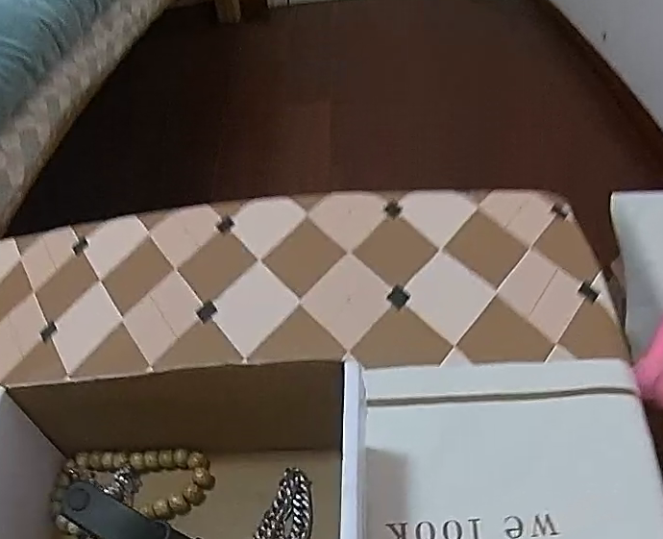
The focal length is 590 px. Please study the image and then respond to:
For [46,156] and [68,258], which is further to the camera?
[46,156]

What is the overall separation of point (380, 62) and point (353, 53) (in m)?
0.12

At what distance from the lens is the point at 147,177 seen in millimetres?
1350

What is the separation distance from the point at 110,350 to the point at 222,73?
5.001 feet

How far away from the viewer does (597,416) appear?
28.8 cm

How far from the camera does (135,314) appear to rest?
1.251 ft

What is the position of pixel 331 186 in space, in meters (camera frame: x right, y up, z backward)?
(-0.001, 0.174, -1.232)

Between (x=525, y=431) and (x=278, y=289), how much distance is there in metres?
0.18

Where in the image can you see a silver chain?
(285, 530)

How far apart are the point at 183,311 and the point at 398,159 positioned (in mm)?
971

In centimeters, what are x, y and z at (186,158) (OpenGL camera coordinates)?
(-34.5, 28.0, -138.7)

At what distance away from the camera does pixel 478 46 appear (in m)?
1.72

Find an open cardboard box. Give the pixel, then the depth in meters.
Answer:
(176, 390), 0.261 meters

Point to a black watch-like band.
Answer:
[138,537]

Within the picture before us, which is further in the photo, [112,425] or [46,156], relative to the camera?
[46,156]

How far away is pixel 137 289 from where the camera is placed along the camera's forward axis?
1.309 ft

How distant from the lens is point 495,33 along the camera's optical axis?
1.80 metres

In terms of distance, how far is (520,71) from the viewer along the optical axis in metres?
1.58

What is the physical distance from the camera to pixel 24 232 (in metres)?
1.28

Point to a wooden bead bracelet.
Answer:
(159, 462)

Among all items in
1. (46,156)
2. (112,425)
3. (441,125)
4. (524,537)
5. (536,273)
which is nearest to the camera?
(524,537)
